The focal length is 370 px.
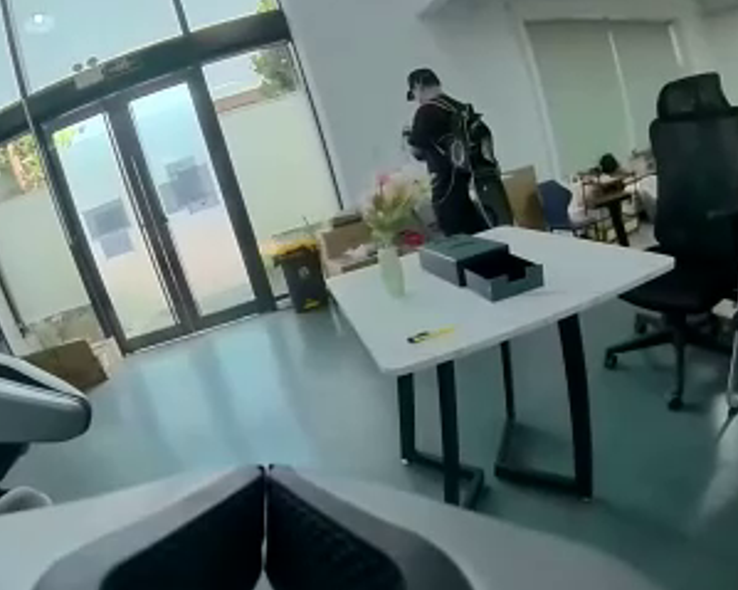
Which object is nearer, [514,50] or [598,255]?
[598,255]

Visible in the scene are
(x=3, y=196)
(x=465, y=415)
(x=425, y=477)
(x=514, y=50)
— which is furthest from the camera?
(x=514, y=50)

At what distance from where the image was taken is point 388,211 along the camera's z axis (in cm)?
87.4

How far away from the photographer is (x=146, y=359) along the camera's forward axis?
3.036m

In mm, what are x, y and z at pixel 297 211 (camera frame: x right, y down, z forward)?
(-681, -826, 3529)

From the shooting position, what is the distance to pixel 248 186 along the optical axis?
3.312m

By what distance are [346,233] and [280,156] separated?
3.540ft

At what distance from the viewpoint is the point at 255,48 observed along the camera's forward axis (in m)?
2.979

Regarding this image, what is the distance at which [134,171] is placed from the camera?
2.857 m

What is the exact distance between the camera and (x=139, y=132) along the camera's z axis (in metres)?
2.804

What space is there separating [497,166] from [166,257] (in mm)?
2914

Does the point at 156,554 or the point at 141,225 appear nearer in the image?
the point at 156,554

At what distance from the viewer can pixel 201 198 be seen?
3.168m

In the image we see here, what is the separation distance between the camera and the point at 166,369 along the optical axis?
277.6 cm

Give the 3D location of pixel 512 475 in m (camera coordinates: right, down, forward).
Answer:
(0.513, 0.613, 1.236)

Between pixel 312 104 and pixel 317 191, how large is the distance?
2.742 feet

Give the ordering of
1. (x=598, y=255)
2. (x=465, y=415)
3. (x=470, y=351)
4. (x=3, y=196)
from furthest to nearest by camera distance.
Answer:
(x=3, y=196)
(x=465, y=415)
(x=598, y=255)
(x=470, y=351)

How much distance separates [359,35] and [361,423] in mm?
3255

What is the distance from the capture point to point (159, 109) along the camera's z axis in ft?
9.263

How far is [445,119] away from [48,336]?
409.6 cm

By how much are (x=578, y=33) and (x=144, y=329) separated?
5.988 metres

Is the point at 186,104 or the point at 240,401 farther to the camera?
the point at 186,104

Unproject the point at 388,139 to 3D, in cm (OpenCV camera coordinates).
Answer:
(22.1, -143.6, 335.1)
